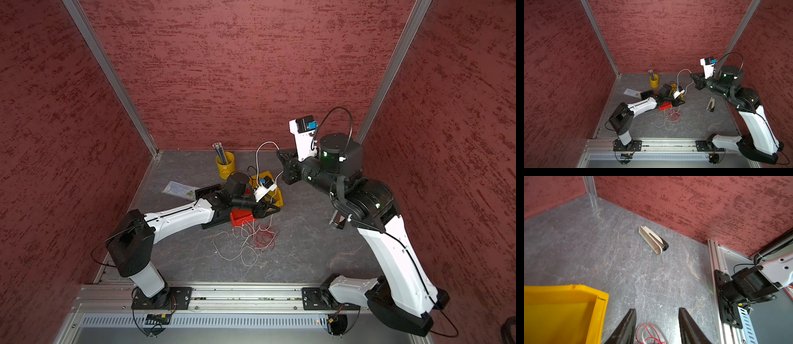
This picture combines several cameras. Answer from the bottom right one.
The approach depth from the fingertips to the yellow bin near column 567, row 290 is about 7.0 centimetres.
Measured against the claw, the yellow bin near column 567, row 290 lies left.
